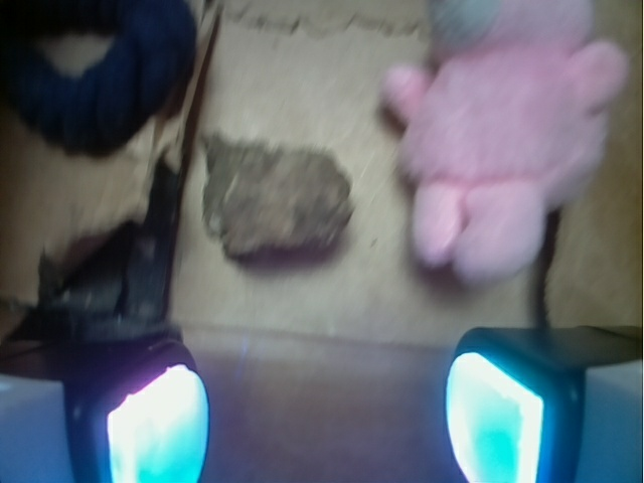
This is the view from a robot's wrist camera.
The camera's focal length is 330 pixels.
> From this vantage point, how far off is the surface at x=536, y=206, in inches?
Depth: 2.5 inches.
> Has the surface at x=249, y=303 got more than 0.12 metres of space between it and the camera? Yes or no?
No.
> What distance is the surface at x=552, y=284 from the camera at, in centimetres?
8.2 centimetres from the camera.
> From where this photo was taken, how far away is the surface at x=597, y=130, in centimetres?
I'd estimate 6.1 centimetres.
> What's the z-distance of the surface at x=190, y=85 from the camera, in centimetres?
Around 8.7 centimetres.
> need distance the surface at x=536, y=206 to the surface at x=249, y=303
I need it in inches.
2.8 inches
